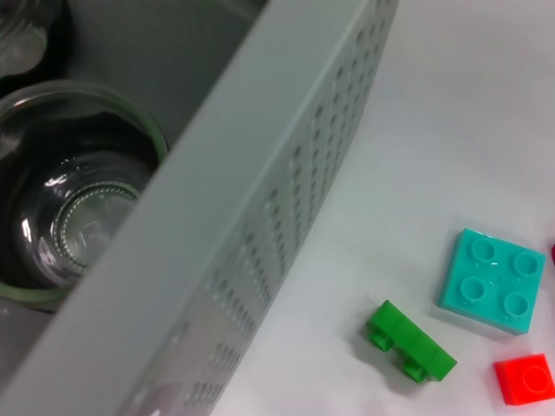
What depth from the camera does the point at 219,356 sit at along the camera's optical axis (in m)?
0.139

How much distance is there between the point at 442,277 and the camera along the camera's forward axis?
209mm

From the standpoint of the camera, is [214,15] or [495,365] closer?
[495,365]

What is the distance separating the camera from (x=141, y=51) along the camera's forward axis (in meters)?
0.240

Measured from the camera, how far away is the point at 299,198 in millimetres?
136

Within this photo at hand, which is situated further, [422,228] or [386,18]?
[422,228]

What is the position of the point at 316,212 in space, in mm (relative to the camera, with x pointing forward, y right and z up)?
(204, 17, -1)

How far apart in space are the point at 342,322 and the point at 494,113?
0.113 metres

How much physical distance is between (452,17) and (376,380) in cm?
16.6

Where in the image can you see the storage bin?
[260, 198]

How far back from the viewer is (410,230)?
21.6 centimetres

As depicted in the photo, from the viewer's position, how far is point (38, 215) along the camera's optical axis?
0.209 m

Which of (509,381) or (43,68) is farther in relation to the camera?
(43,68)

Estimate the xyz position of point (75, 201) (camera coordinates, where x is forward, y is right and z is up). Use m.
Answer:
(0.217, -0.080, 0.004)

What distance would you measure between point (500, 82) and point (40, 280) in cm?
20.8

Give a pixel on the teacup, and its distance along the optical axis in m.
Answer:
(65,195), 0.216 m

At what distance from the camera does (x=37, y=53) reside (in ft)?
0.741

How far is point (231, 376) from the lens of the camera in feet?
0.650

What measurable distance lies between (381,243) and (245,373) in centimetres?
7.4
